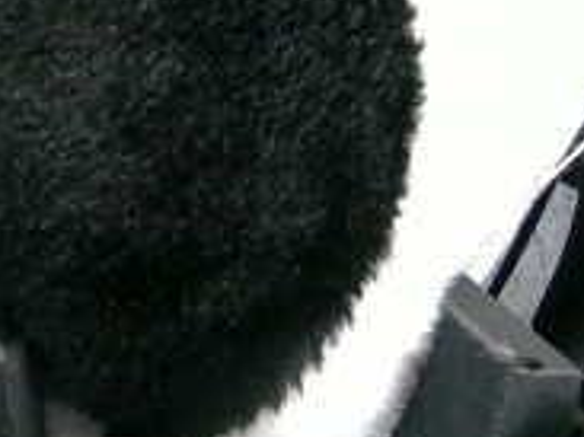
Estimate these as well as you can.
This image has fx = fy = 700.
At which pixel can you see a black furry limb, and how far away, in mm?
x=11, y=113, 83 millimeters
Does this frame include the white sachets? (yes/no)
No.
Give me the range from the camera to the spot at x=65, y=221. I need it in mm.
86
